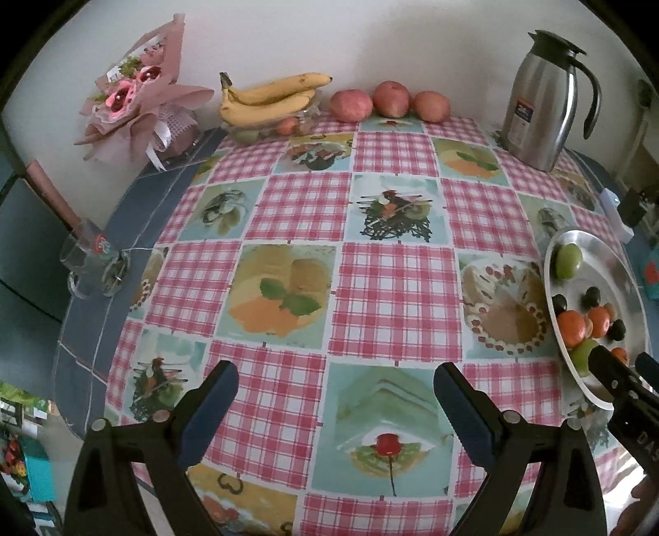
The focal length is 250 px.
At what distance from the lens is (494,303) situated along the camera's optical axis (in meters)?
0.222

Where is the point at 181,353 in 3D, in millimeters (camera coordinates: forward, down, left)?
(237, 70, 168)

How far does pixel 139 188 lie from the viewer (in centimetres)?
43.0

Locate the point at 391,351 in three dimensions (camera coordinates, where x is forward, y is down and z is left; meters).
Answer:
(0.216, 0.055, -0.051)

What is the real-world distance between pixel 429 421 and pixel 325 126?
0.490m

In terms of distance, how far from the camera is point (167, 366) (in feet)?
0.758

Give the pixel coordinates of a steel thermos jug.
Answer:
(544, 103)

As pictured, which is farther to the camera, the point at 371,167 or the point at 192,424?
the point at 371,167

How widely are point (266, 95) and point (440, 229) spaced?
394mm

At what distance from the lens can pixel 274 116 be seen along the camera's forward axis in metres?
0.355

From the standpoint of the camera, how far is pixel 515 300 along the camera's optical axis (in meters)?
0.219

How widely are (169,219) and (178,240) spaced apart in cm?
6.9

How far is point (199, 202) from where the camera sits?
1.147 feet

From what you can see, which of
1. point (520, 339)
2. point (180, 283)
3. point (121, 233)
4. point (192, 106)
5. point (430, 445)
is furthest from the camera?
point (121, 233)

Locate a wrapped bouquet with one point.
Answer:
(136, 103)

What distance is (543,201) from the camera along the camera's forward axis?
0.274m

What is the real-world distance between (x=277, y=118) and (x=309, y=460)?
0.485 meters

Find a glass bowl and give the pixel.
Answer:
(264,130)

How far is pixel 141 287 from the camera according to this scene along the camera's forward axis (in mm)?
289
